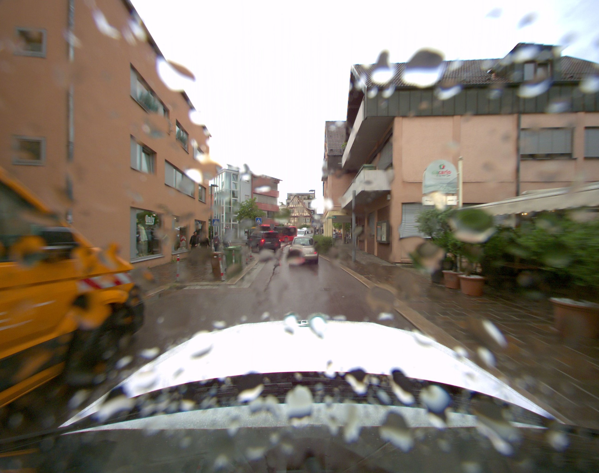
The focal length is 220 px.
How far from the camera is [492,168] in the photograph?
35.2 feet

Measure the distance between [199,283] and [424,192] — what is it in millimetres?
7998

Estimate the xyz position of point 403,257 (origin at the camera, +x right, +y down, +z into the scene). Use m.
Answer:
(4.89, 1.07, 11.00)

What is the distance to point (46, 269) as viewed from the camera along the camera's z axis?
2.03 m

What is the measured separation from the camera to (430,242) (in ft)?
22.2

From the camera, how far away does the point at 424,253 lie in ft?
35.9

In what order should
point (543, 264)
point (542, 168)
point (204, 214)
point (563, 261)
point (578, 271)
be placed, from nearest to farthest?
1. point (578, 271)
2. point (563, 261)
3. point (543, 264)
4. point (542, 168)
5. point (204, 214)

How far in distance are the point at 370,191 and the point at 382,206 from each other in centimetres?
156

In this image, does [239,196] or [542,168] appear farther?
[239,196]

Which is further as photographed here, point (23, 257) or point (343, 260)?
point (343, 260)

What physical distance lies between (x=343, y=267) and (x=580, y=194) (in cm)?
771

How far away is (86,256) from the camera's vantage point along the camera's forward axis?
231 centimetres

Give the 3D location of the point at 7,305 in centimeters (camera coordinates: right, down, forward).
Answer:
(-219, 52, 166)

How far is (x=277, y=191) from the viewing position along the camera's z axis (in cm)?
4715

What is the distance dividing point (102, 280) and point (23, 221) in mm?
861

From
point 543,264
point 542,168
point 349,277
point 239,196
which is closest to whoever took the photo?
point 543,264

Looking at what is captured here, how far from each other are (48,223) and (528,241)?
6.22m

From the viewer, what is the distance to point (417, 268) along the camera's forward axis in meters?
9.94

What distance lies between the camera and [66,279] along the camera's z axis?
222 centimetres

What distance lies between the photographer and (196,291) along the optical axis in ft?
23.5

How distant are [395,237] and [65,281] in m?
11.1

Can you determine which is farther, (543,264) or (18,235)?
(543,264)

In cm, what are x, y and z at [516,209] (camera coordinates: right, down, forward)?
(436, -53, 459)
